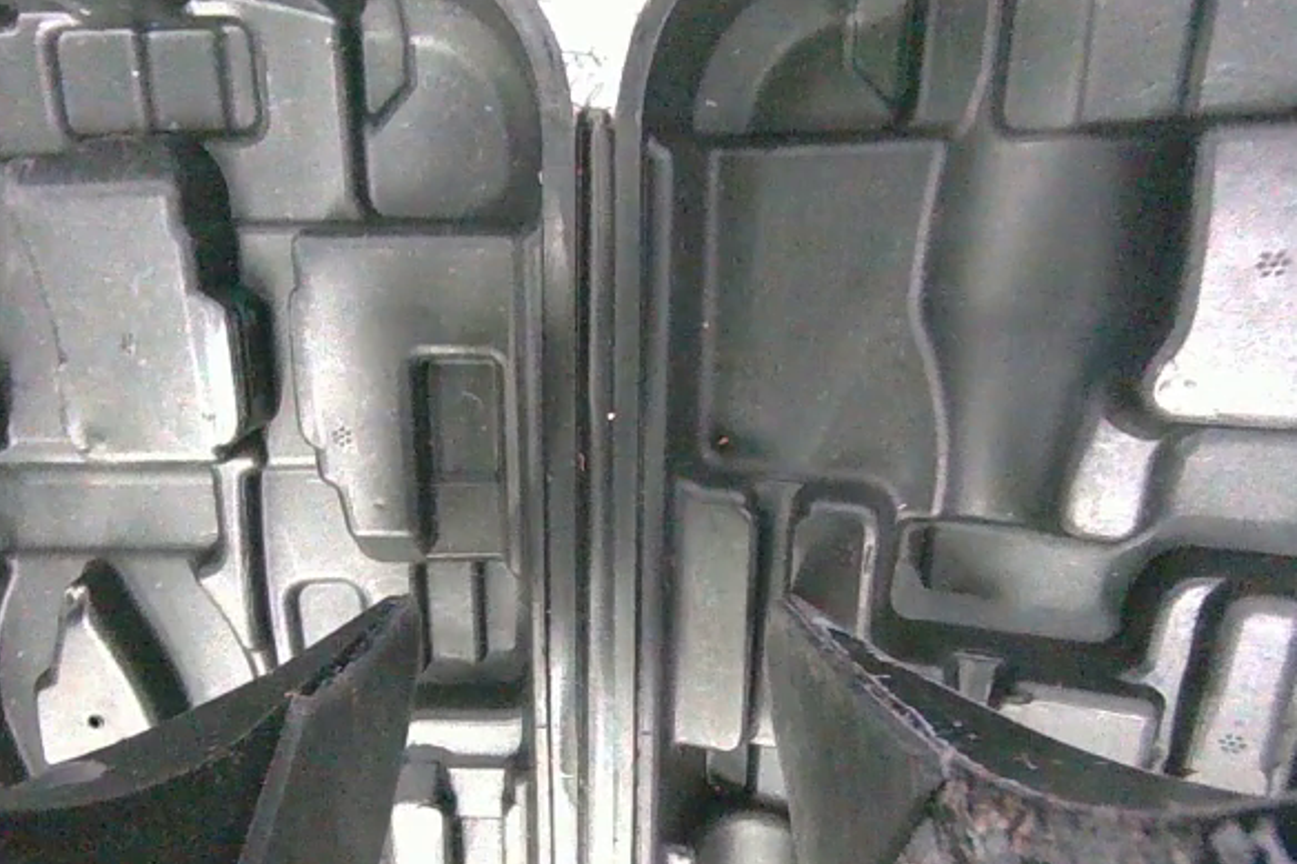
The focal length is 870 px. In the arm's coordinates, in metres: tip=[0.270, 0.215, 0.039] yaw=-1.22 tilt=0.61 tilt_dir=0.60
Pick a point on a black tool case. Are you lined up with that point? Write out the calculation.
Black tool case: pixel (800, 425)
Where the gripper would land if it went straight down: (593, 608)
Gap right in the image ≈ 0.034 m
Gap up in the image ≈ 0.031 m
Image right, in the arm's axes = (cos(yaw), sin(yaw)) = (cos(-1.22), sin(-1.22)) = (0.344, -0.939)
Image up, in the arm's axes = (-sin(yaw), cos(yaw)) = (0.939, 0.344)
Move = gap right × image right + gap up × image up = 0.034 × (0.344, -0.939) + 0.031 × (0.939, 0.344) = (0.041, -0.021) m
Goal = tip + move = (0.270, 0.215) + (0.041, -0.021) = (0.311, 0.194) m
Distance to move = √(0.041² + (-0.021)²) = 0.046 m
Lined up (within 0.02 m)? 0.046 ≥ 0.02, so no
